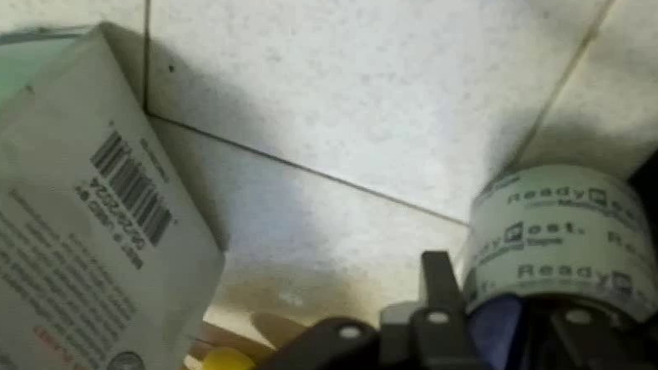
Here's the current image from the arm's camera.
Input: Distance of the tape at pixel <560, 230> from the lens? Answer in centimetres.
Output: 14.5 cm
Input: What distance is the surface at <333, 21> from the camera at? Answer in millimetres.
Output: 160 mm
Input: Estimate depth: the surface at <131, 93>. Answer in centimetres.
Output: 18.0 cm
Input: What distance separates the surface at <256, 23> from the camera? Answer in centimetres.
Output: 16.5 cm
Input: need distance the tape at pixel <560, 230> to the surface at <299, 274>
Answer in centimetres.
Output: 10.3 cm
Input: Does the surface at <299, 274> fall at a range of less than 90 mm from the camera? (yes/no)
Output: No
